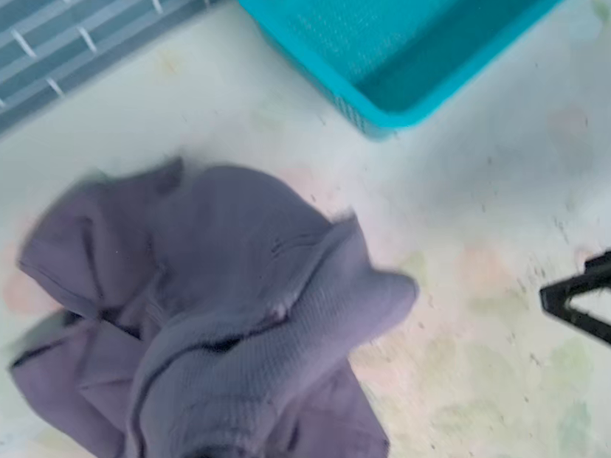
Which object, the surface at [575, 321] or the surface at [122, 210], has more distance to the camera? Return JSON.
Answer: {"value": "surface at [122, 210]"}
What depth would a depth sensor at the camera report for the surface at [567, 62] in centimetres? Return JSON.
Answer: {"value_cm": 56.9}
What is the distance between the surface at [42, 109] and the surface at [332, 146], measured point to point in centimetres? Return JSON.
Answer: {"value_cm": 34.4}
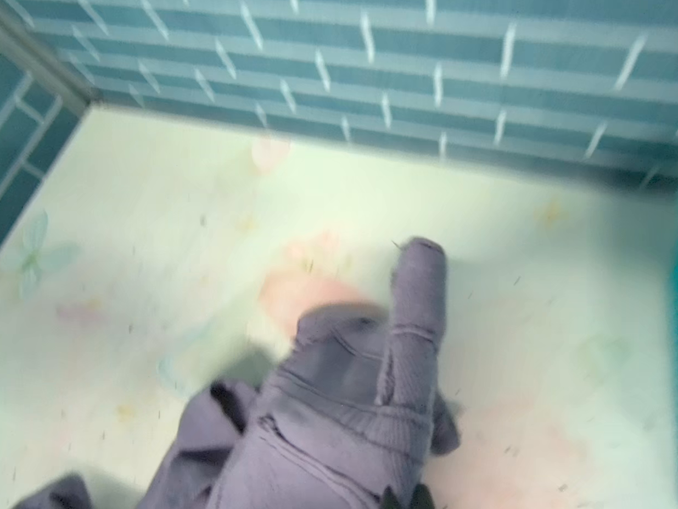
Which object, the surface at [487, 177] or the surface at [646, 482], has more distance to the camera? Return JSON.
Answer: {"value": "surface at [487, 177]"}
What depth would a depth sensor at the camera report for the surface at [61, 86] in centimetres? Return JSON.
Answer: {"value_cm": 60.1}
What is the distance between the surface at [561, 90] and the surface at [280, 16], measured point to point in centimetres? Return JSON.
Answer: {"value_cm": 27.3}
